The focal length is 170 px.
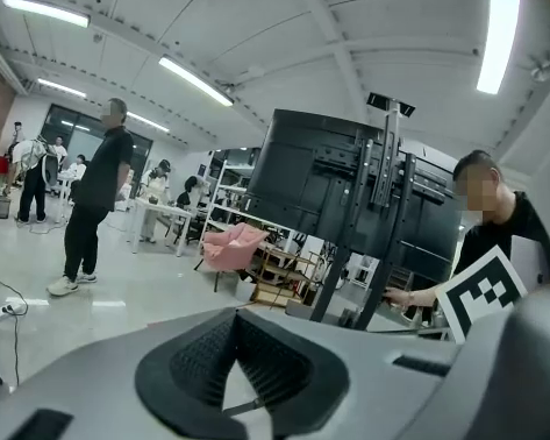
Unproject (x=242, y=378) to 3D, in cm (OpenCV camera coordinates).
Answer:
(-16.2, 104.7, 90.3)

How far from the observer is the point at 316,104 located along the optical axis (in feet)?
8.269

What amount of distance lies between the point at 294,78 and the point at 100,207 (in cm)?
270.1

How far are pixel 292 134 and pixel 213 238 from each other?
183.5cm

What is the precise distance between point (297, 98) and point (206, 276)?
119.31 inches

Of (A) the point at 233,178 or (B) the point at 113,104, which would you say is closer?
(B) the point at 113,104

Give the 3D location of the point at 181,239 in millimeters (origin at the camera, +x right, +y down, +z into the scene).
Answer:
(-1503, 313, 2580)

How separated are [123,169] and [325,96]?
2.683m

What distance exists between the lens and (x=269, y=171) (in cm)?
97.4

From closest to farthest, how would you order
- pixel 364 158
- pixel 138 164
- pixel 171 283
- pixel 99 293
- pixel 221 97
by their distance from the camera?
pixel 364 158 → pixel 99 293 → pixel 171 283 → pixel 221 97 → pixel 138 164

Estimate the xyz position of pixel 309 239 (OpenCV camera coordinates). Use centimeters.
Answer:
(55.6, 30.1, 282.3)

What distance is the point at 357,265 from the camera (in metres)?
4.203

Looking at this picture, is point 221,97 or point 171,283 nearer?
point 171,283

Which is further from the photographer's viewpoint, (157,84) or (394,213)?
(157,84)

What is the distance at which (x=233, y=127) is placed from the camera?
3.813m

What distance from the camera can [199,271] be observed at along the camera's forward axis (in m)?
2.336

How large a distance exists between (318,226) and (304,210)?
0.104m

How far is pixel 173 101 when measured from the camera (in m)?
2.930

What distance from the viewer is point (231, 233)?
261.2 centimetres

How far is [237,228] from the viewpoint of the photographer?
2699 mm

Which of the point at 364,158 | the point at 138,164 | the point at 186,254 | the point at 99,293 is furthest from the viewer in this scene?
the point at 138,164

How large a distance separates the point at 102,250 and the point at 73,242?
3.932ft

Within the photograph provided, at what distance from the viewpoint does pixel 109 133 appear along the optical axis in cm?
90.3
